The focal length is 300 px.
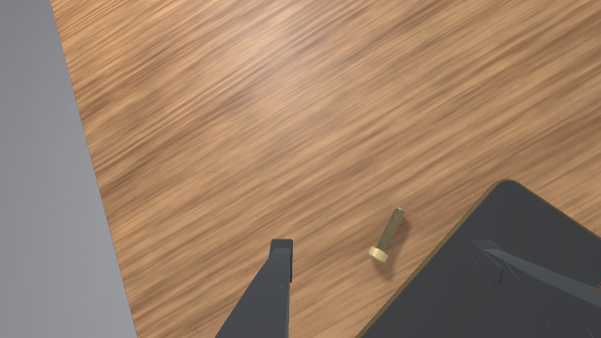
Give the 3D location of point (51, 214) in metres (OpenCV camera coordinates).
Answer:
(-1.139, 0.208, 1.359)

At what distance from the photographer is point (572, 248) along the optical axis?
18.1 cm

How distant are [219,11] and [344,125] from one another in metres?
0.194

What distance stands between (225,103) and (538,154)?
0.830ft

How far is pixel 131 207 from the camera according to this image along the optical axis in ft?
0.879

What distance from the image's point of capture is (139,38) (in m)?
0.332

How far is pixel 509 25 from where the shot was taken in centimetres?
24.2

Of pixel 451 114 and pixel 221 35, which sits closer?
pixel 451 114

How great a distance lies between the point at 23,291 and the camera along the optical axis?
1.267 meters

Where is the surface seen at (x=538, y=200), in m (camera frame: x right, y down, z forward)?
(0.154, 0.020, 0.193)

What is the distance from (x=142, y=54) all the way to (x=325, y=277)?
0.298 meters

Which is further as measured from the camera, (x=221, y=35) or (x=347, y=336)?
(x=221, y=35)

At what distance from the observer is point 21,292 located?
126.8cm

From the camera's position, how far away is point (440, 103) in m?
0.235

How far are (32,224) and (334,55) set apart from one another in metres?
1.708

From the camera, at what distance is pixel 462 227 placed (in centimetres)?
19.7

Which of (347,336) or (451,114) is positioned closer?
(347,336)
